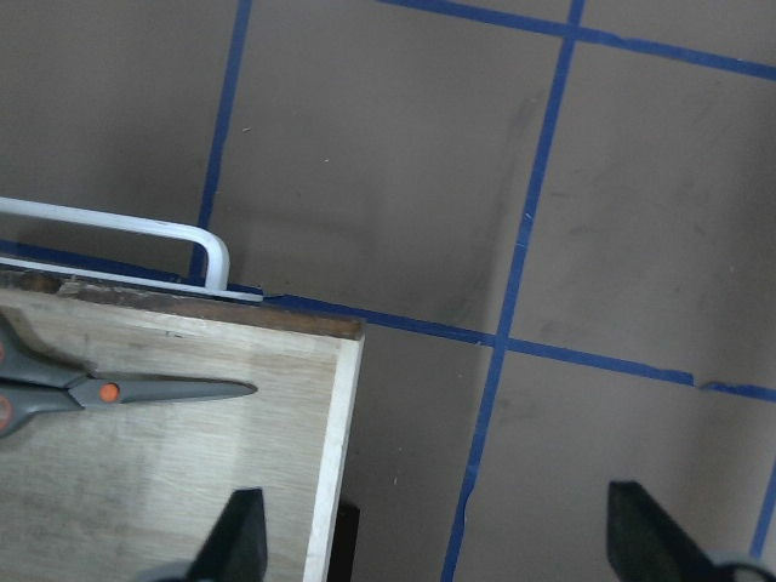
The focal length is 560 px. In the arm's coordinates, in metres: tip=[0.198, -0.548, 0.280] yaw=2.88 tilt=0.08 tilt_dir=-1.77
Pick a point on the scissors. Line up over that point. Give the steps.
Scissors: pixel (39, 384)
Where the gripper would land: (411, 359)
Gap right in the picture ~ -0.213 m
Gap up in the picture ~ 0.006 m, after correcting for the viewing angle (in raw pixels, the point is below the landing spot)
Picture right, in the arm's axes = (cos(yaw), sin(yaw)) = (cos(2.88), sin(2.88)) = (-0.966, 0.259)
Picture up, in the arm's axes = (-sin(yaw), cos(yaw)) = (-0.259, -0.966)
Move = gap right * picture right + gap up * picture up = -0.213 * (-0.966, 0.259) + 0.006 * (-0.259, -0.966) = (0.204, -0.061) m
Target = tip + move = (0.198, -0.548) + (0.204, -0.061) = (0.402, -0.609) m
Distance to move = sqrt(0.204**2 + (-0.061)**2) = 0.213 m
Lined up already (within 0.02 m)? 0.213 >= 0.02, so no
